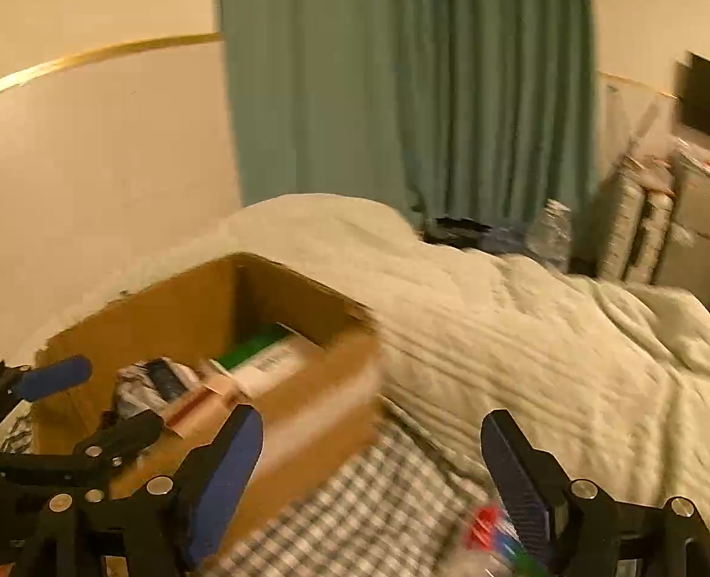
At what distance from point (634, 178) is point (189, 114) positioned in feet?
5.83

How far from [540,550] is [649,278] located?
198.1cm

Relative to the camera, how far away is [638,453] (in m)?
0.26

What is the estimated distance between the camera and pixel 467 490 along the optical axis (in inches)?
13.18

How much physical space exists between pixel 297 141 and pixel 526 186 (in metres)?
1.47

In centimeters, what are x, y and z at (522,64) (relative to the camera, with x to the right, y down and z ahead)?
(89.3, -125.4, 163.7)

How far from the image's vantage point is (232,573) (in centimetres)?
22.4

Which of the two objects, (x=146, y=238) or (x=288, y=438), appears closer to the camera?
(x=288, y=438)

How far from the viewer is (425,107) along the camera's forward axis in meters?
1.83

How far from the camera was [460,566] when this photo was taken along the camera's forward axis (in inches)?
10.20

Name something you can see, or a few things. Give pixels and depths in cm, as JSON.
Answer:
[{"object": "green curtain", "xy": [404, 59], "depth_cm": 152.2}, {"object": "pale quilt", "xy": [555, 332], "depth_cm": 36.8}]

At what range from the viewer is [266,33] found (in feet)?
2.80

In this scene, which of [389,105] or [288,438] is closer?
[288,438]

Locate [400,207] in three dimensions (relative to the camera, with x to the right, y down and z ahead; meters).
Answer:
(0.217, -0.394, 1.771)

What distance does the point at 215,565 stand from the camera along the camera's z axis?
0.23 metres

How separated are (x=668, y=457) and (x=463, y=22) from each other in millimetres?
2234

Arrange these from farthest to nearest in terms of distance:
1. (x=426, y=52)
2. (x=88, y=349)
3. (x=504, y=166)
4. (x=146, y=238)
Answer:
(x=504, y=166), (x=426, y=52), (x=146, y=238), (x=88, y=349)

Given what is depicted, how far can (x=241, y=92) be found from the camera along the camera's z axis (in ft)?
2.79
